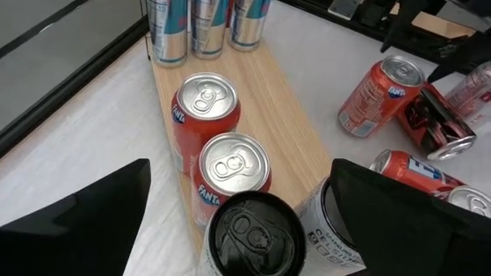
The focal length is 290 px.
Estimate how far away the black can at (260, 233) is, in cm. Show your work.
Physical size: about 5.5 cm
Edge pixels: (205, 233), (304, 233)
Size in pixels = 304 - 205 = 99 px
Depth = focal length * physical size / size in pixels = 290 * 5.5 / 99 = 16.1 cm
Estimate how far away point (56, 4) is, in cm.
198.6
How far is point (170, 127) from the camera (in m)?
0.37
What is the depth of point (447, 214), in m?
0.06
